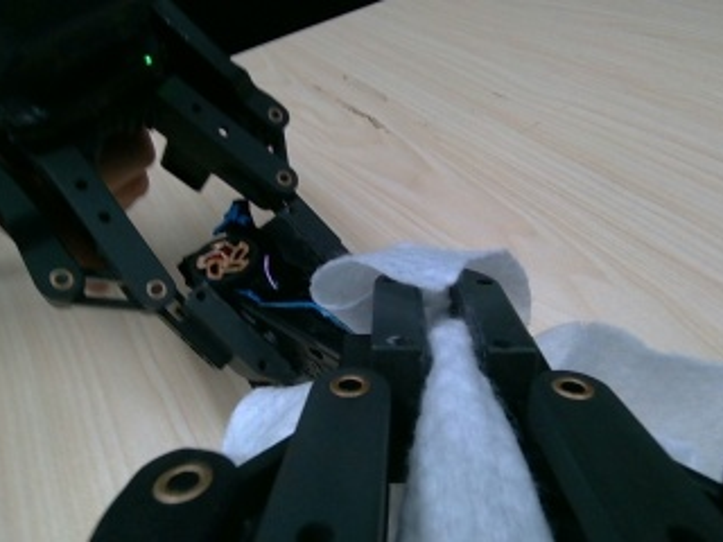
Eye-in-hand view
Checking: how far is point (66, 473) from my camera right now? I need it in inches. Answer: About 7.2 in from the camera.
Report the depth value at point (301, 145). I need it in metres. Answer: 0.317 m.
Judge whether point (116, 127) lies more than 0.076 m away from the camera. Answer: Yes
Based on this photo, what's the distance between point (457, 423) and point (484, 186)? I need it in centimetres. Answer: They're about 21.0 cm apart.
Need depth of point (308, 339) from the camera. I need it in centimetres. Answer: Roughly 14.2 cm.
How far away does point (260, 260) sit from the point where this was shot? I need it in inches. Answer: Estimated at 6.2 in.
